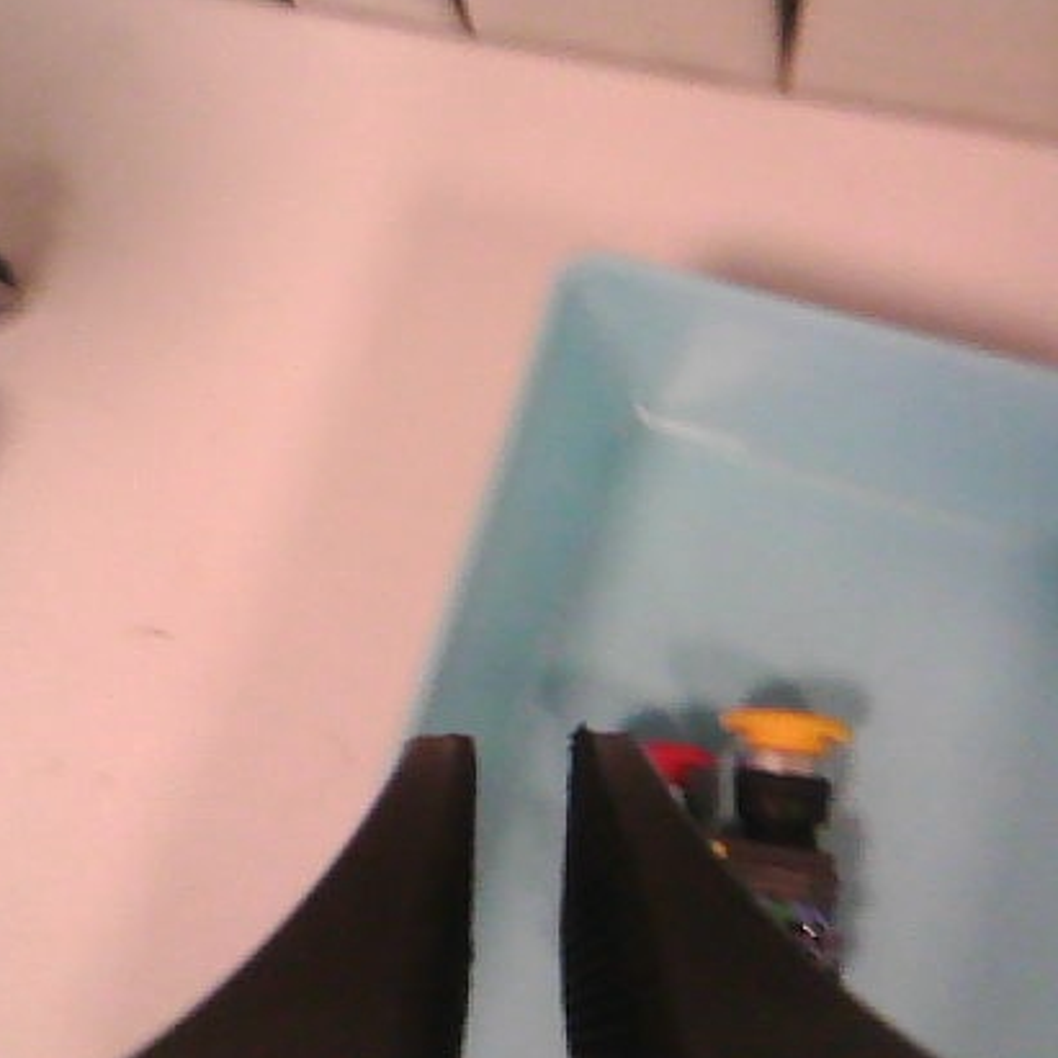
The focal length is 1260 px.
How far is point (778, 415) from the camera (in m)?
0.420
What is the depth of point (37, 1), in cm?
54.9
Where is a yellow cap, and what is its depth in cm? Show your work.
Pixel: (801, 732)
Edge pixels: (720, 723), (848, 739)
Apparent size = √((848 − 720)² + (739 − 723)²) = 129 px
Real size ≈ 3.7 cm
Depth = focal length × real size / apparent size = 1260 × 3.7 / 129 = 36.1 cm
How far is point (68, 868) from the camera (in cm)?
44.8
